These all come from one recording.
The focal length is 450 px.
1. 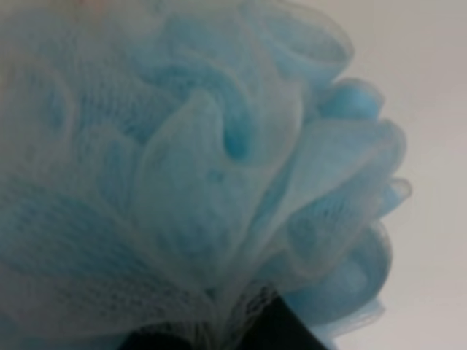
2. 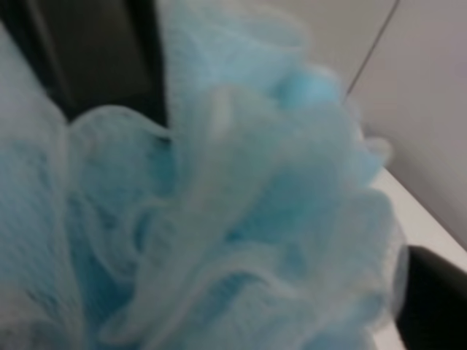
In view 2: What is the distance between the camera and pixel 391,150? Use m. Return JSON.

{"estimate_m": 0.567}

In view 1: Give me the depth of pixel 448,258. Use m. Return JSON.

{"estimate_m": 0.351}

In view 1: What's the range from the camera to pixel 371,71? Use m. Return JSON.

{"estimate_m": 0.351}

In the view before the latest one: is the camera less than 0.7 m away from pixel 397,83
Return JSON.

{"estimate": true}

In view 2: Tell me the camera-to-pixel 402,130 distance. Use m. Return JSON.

{"estimate_m": 0.579}

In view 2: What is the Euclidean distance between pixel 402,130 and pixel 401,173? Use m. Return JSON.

{"estimate_m": 0.057}

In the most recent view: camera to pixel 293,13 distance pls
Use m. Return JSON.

{"estimate_m": 0.611}

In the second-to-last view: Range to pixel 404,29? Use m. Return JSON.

{"estimate_m": 0.355}

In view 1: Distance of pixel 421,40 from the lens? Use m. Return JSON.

{"estimate_m": 0.355}

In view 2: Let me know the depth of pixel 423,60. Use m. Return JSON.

{"estimate_m": 0.543}

